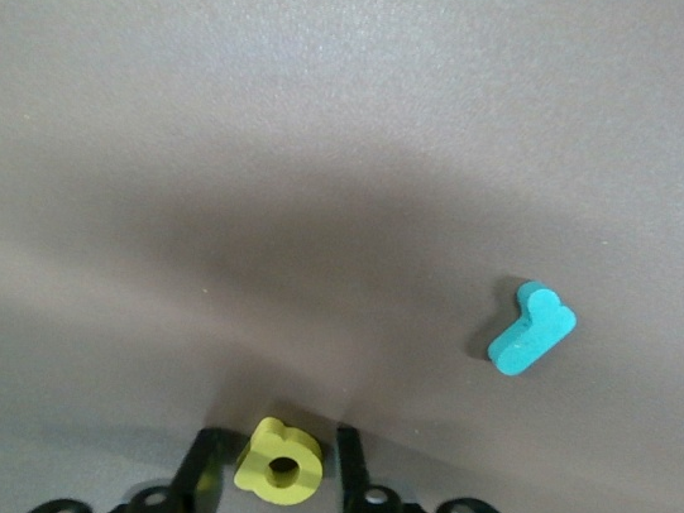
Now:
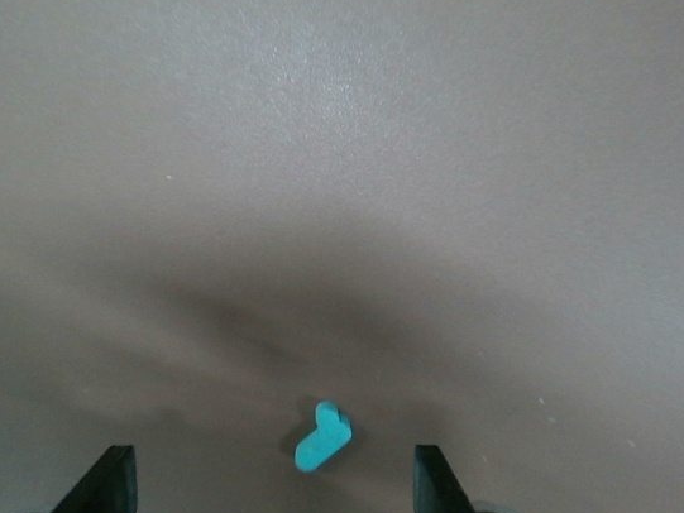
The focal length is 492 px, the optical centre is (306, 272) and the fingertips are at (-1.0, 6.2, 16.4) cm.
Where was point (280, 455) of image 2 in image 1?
[463, 358]
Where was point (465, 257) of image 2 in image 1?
out of view
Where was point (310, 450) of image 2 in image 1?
[518, 347]
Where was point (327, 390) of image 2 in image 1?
[533, 265]
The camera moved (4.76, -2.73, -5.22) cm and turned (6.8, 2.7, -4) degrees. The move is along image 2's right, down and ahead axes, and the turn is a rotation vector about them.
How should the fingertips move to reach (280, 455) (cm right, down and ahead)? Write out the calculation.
Match in image 1: (463, 358)
Lens distortion: small
Without the rotation = (463, 358) rotated by (-6.8, -2.7, 4) degrees = (434, 428)
Shift in x = 434 - 280 = 154 px
Pixels from centre = 434 - 306 = 128 px
Depth = (focal length * move right - pixels from centre * move ahead) / shift = (492 * 4.76 - 128 * (-5.22)) / 154 = (2341.92 - (-668.16)) / 154 = 3010.08 / 154 = 19.5 cm
Right of the camera = (x - centre x) * depth / focal length = (280 - 306) * 19.5 / 492 = -1.0 cm
Down from the camera = (y - centre y) * depth / focal length = (455 - 272) * 19.5 / 492 = 7.3 cm
Offset = (right, down, depth) - fingertips = (-1.0, 7.3, 19.5) - (-1.0, 6.2, 16.4) = (0.0, 1.1, 3.1) cm
Between the fingers? no
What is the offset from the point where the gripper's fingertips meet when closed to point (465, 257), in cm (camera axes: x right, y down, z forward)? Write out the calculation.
Match in image 1: out of view, so can't triangulate
Estimated depth ≈ 17.8 cm
Right of the camera = (x - centre x) * depth / focal length = (465 - 306) * 17.8 / 492 = 5.8 cm
Down from the camera = (y - centre y) * depth / focal length = (257 - 272) * 17.8 / 492 = -0.5 cm
Offset = (right, down, depth) - fingertips = (5.8, -0.5, 17.8) - (-1.0, 6.2, 16.4) = (6.8, -6.7, 1.4) cm
Between the fingers? no
